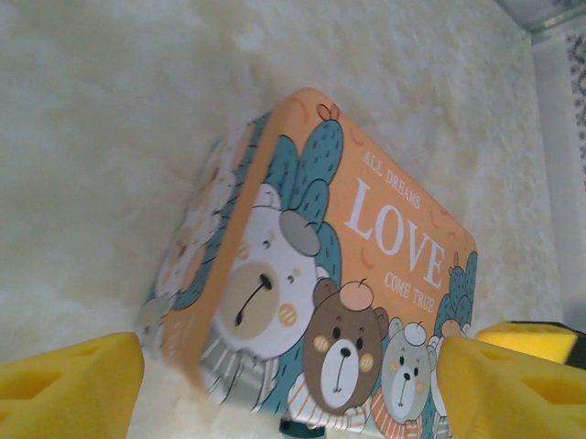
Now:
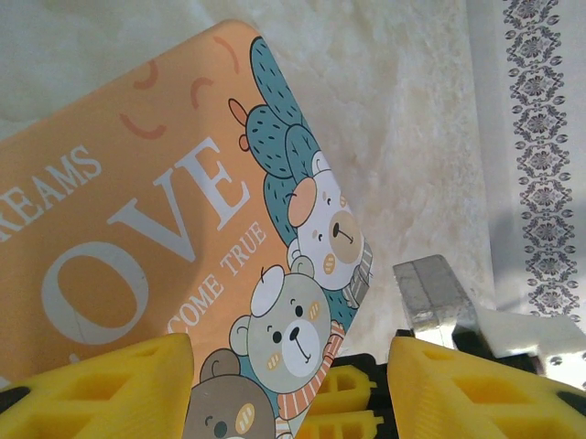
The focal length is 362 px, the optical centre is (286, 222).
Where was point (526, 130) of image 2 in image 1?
out of view
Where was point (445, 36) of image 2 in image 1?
[519, 134]
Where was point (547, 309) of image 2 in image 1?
out of view
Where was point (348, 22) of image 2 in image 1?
[439, 122]
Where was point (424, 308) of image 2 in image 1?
moved
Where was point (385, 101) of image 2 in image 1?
[466, 187]
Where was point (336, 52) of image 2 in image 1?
[429, 145]
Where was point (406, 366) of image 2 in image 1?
on the gripper
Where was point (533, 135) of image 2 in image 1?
out of view
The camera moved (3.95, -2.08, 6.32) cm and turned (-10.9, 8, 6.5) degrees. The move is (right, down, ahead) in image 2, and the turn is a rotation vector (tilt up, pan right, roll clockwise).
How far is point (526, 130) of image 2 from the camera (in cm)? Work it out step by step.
In image 1: out of view, so can't triangulate
Depth ≈ 58.7 cm
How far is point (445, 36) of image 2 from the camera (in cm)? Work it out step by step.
In image 1: (519, 134)
Lens distortion: small
With the camera's turn undone = (519, 134) rotated by (10.9, -8, -6.5) degrees = (452, 43)
Shift in x = 452 − 445 = 7 px, too small to triangulate
Depth ≈ 47.9 cm
